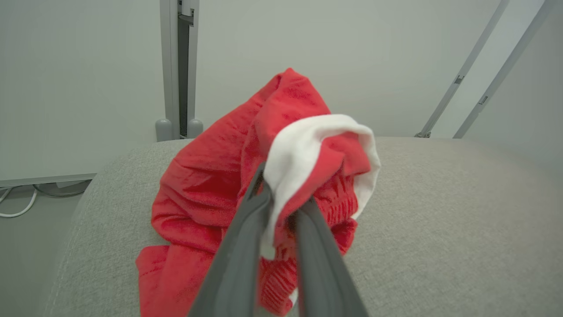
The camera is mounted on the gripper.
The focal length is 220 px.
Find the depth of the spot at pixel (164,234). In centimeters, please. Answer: 16.3
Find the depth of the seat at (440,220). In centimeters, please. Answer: 24.8
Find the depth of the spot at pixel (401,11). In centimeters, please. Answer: 60.7
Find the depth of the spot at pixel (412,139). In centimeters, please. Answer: 45.2
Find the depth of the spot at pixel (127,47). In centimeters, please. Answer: 43.2
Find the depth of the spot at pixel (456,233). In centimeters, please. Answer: 23.5
